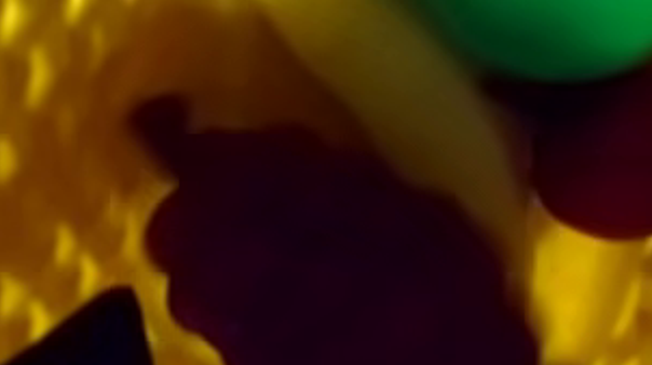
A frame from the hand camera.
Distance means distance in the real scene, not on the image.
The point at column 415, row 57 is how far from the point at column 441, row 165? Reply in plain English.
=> About 0.026 metres apart.
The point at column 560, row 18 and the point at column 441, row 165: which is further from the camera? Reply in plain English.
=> The point at column 441, row 165, it's more distant.
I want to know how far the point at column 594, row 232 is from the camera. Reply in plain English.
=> Somewhere near 0.188 metres.
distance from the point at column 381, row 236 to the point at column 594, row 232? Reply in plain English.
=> approx 0.050 metres
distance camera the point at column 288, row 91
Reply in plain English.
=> Maybe 0.191 metres.
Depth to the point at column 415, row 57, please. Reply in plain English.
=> I'd estimate 0.178 metres.
